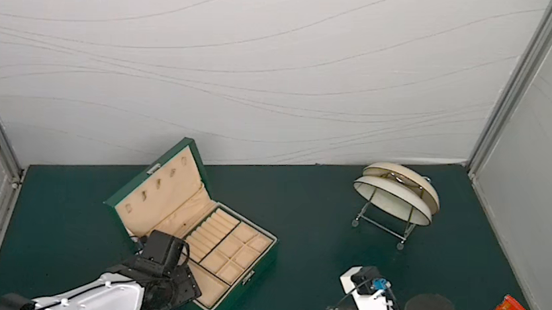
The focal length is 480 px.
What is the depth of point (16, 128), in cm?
116.0
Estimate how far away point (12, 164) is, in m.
1.222
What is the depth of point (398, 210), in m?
1.092
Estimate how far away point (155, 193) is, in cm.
98.0
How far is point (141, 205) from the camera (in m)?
0.958
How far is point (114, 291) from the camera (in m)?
0.635
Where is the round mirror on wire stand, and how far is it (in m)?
(400, 199), 0.944 m
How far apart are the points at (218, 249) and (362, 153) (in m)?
0.485
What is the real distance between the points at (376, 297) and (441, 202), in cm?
43.9
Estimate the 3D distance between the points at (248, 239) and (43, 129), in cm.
57.3
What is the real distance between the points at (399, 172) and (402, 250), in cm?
19.5
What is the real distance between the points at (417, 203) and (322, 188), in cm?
20.8
